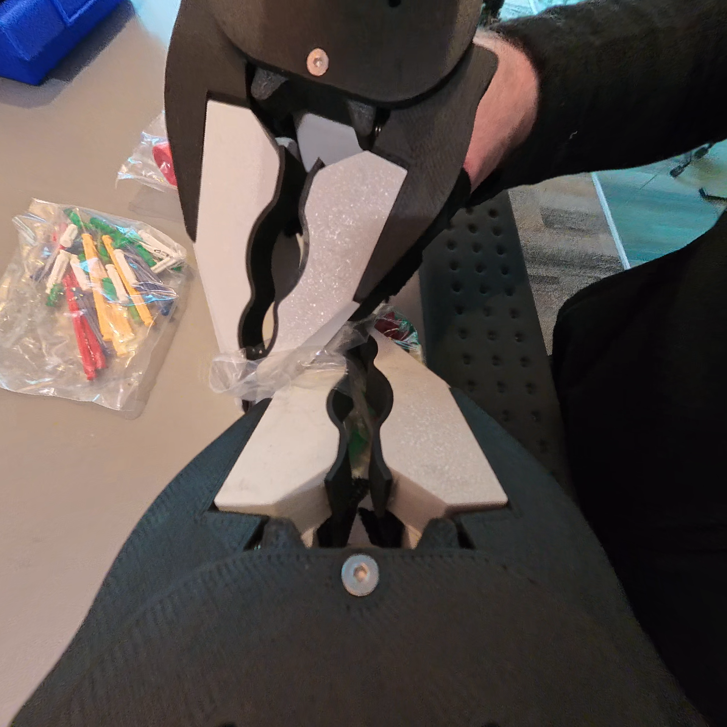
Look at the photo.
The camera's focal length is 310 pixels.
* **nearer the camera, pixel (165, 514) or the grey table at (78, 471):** Pixel (165, 514)
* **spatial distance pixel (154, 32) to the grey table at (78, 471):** 18 inches
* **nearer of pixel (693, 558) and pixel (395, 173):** Pixel (395, 173)
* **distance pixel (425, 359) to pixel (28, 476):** 11 inches
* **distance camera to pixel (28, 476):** 7 inches
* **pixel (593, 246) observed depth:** 68 inches
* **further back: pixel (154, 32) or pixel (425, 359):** Pixel (154, 32)
